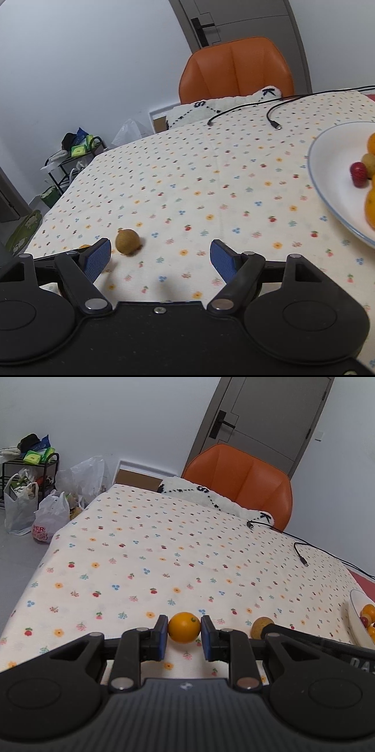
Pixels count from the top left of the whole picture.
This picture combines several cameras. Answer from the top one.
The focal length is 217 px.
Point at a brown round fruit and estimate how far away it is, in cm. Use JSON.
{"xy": [128, 241], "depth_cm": 22.3}
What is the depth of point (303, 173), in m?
0.216
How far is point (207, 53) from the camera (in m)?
0.766
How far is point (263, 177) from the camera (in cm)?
23.9
